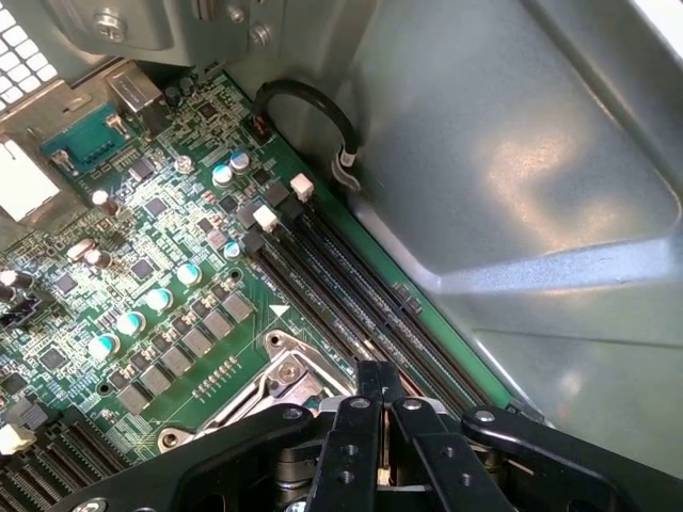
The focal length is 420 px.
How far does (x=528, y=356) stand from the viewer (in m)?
0.161

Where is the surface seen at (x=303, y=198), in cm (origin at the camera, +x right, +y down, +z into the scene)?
(-1.5, -2.6, 17.4)

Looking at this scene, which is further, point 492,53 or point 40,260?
point 40,260

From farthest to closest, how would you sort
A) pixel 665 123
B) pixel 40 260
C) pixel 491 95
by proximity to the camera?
pixel 40 260, pixel 491 95, pixel 665 123

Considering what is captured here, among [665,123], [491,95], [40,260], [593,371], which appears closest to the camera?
[665,123]

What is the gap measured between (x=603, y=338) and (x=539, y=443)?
0.046m

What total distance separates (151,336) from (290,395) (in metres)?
0.061

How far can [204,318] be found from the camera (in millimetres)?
169

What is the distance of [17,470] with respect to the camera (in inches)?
5.81

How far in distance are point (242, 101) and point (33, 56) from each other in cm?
8.1

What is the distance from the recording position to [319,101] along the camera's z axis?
0.448 ft

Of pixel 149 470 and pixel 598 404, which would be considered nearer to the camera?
pixel 149 470

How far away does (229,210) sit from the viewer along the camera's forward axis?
0.180 m

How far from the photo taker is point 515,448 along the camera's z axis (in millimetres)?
90

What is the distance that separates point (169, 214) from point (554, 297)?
147mm

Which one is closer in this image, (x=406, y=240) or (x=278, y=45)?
(x=278, y=45)

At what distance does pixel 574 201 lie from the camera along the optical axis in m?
0.096

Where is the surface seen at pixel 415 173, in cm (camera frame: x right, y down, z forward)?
(2.5, -2.9, 14.0)

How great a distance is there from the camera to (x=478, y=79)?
92 millimetres

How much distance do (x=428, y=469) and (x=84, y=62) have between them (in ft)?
0.526

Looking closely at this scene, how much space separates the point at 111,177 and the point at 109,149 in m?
0.011

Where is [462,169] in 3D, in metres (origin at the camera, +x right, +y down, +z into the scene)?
(0.035, -0.026, 0.119)

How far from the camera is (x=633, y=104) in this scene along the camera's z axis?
0.067 m
